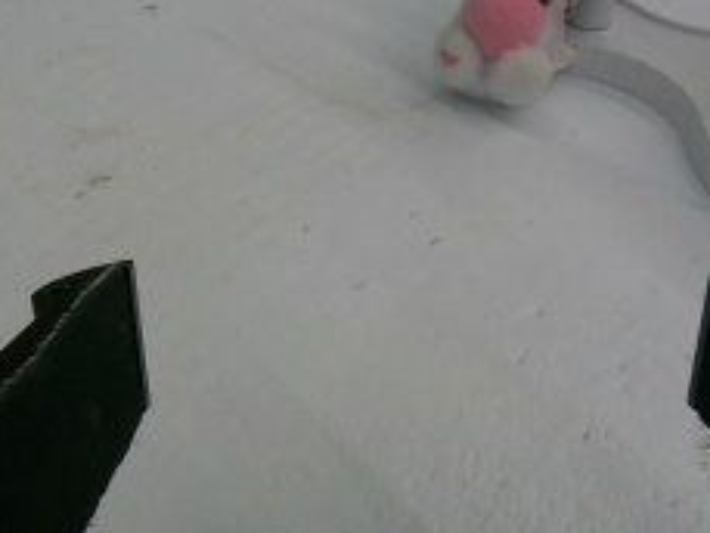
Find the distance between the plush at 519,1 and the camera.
244 mm
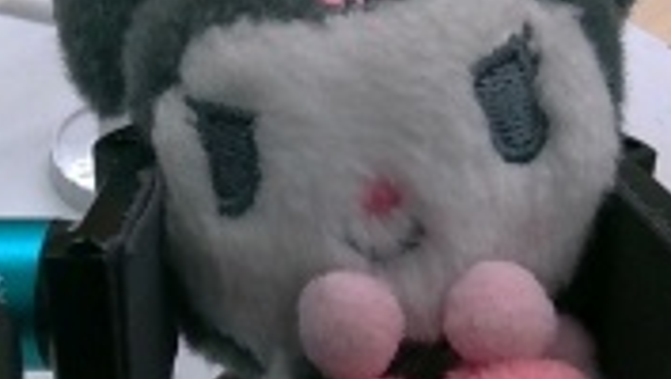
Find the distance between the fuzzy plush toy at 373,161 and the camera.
71 mm
